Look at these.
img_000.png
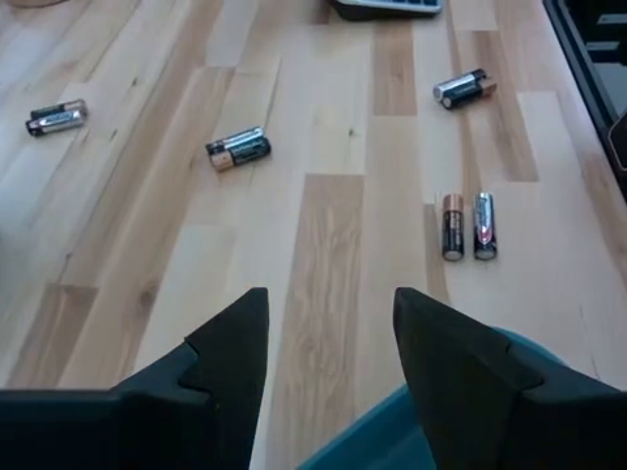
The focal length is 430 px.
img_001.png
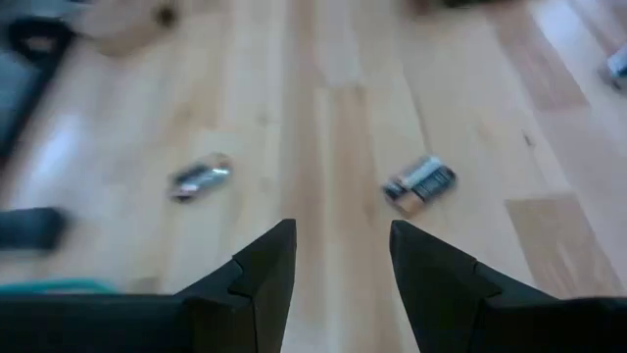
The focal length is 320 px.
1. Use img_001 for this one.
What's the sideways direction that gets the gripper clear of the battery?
left
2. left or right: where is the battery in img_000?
right
